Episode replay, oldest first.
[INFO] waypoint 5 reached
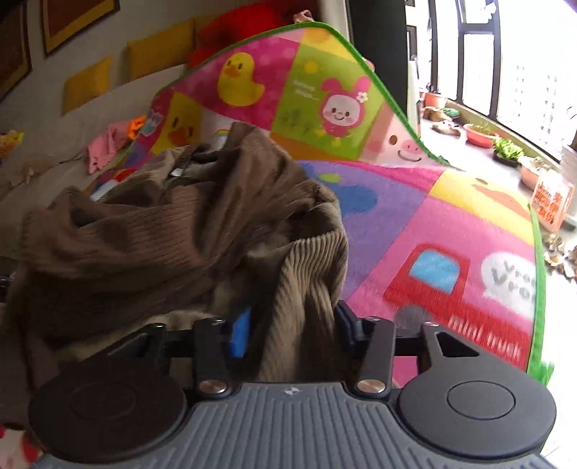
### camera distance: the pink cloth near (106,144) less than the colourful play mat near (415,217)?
No.

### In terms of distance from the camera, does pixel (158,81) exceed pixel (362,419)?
Yes.

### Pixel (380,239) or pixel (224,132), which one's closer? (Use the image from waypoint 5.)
Pixel (380,239).

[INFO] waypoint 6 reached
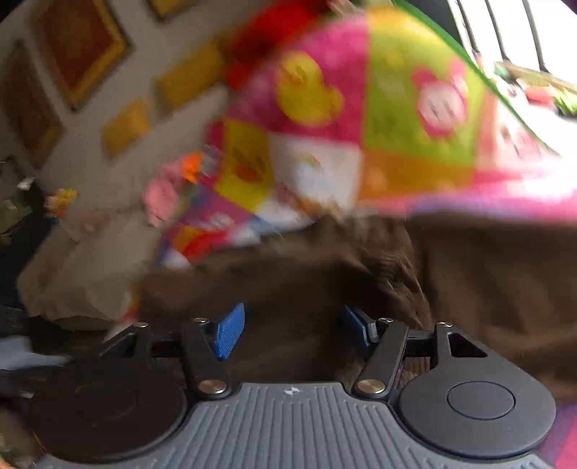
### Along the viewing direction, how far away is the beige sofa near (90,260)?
~1.005 m.

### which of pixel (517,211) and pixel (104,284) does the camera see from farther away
Pixel (104,284).

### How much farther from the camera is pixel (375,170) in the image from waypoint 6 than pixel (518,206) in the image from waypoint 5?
0.183 m.

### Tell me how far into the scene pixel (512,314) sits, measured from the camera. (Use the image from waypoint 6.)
~0.112 m.

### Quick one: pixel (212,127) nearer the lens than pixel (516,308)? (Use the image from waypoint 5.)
No.

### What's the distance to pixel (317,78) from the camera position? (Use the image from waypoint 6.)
~0.362 m.

